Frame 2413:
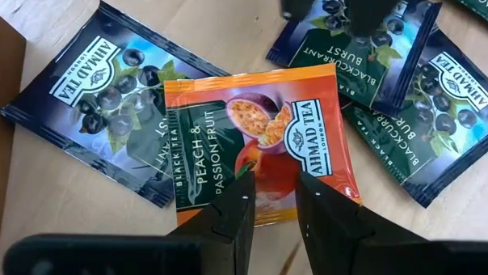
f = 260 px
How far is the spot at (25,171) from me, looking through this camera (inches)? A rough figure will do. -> 4 inches
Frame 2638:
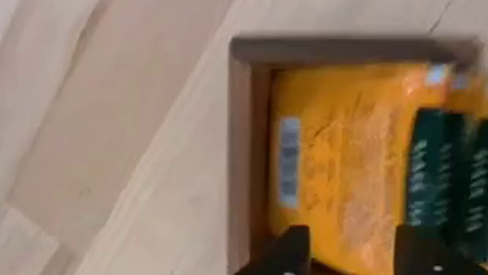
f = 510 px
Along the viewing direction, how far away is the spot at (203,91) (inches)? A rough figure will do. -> 9 inches
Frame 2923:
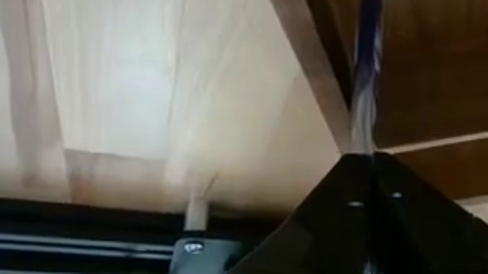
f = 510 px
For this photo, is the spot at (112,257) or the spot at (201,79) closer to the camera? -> The spot at (201,79)
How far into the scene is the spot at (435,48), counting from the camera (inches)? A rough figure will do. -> 7 inches
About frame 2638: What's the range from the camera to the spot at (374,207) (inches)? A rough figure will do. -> 6 inches
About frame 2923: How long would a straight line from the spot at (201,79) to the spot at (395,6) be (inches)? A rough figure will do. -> 3 inches
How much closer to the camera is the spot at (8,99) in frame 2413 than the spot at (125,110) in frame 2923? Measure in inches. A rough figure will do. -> 5 inches
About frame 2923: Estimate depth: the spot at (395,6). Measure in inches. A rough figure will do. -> 6 inches
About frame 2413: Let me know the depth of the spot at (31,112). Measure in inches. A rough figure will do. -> 4 inches
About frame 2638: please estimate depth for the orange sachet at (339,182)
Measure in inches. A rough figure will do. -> 6 inches
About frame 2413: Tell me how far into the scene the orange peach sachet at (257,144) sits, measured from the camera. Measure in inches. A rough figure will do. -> 4 inches
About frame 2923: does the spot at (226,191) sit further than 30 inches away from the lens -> No
